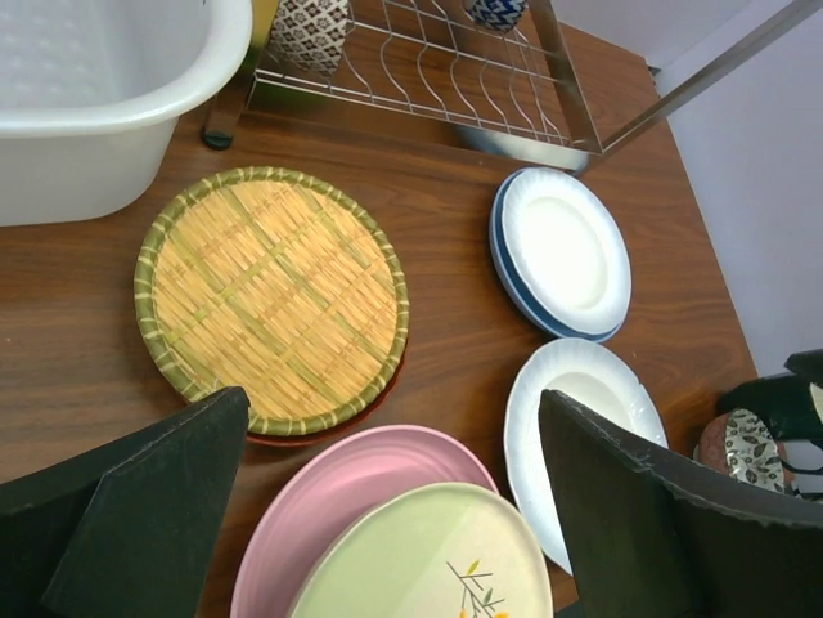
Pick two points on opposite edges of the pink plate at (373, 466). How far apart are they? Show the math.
Actual span ≈ 15.5 cm
Edge pixels: (239, 573), (458, 442)
Span in the image = √((458 - 239)² + (573 - 442)²) = 255 px
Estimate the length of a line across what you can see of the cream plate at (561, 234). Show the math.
Actual span ≈ 18.3 cm
Edge pixels: (518, 175), (617, 324)
Span in the image = √((617 - 518)² + (324 - 175)²) = 179 px
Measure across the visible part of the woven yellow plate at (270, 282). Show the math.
Actual span ≈ 17.5 cm
Edge pixels: (146, 236), (398, 362)
Span in the image = √((398 - 146)² + (362 - 236)²) = 282 px
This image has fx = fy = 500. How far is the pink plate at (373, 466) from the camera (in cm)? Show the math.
Depth = focal length × actual span / span in the image = 500 × 15.5 / 255 = 30.4 cm
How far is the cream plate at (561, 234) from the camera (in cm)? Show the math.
Depth = focal length × actual span / span in the image = 500 × 18.3 / 179 = 51.1 cm
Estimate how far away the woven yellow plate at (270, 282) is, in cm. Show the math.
Depth = focal length × actual span / span in the image = 500 × 17.5 / 282 = 31.0 cm
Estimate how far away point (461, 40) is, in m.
0.571
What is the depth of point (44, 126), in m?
0.193
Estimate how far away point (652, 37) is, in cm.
81.5
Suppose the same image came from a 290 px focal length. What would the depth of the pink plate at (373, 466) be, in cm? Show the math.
Depth = focal length × actual span / span in the image = 290 × 15.5 / 255 = 17.6 cm
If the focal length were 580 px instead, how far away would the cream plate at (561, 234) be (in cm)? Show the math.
Depth = focal length × actual span / span in the image = 580 × 18.3 / 179 = 59.3 cm
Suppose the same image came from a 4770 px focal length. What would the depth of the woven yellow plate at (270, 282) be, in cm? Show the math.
Depth = focal length × actual span / span in the image = 4770 × 17.5 / 282 = 296.0 cm
